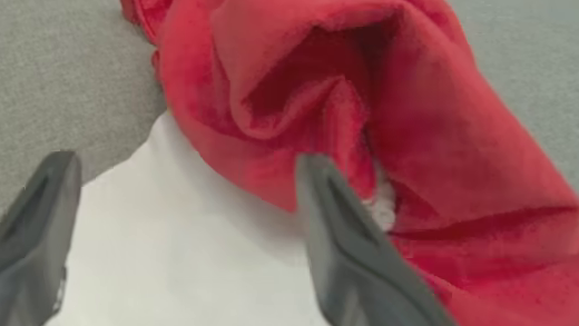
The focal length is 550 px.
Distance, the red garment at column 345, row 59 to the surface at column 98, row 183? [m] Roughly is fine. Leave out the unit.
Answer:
0.10
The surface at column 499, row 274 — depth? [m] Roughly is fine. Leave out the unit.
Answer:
0.18
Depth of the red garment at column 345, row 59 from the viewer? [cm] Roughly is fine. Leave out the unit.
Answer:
16
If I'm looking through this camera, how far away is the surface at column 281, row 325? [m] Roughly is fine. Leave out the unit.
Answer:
0.17
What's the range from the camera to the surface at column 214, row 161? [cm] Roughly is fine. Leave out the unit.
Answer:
18
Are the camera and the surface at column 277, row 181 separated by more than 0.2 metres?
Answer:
No.
